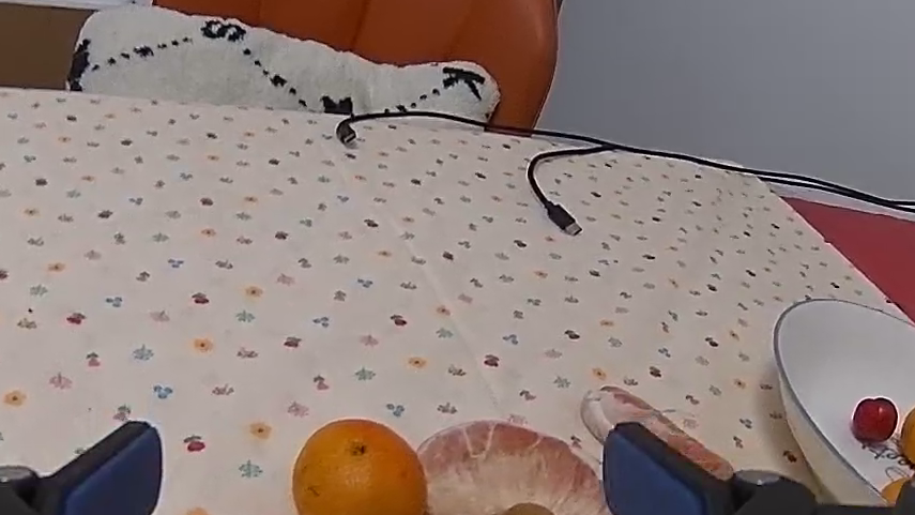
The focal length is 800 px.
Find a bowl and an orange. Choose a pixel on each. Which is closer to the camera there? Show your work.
Bowl: at (836, 352), depth: about 38.4 cm
Orange: at (361, 493), depth: about 22.6 cm
Compare the depths: 22.6 < 38.4
Closer to the camera: orange
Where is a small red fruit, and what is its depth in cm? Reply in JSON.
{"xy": [872, 420], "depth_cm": 33.6}
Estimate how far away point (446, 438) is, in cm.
27.2
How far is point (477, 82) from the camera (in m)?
0.87
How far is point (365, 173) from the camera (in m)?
0.49
